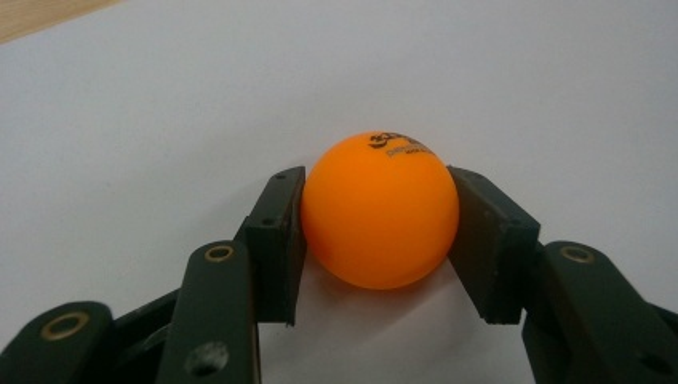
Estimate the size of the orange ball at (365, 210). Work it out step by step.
Physical size ≈ 3.4 cm
Endpoints: (301, 210), (458, 210)
Size in pixels = 458 − 301 = 157 px
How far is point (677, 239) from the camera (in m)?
0.108
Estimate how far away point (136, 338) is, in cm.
6.3
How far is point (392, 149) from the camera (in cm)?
6.9
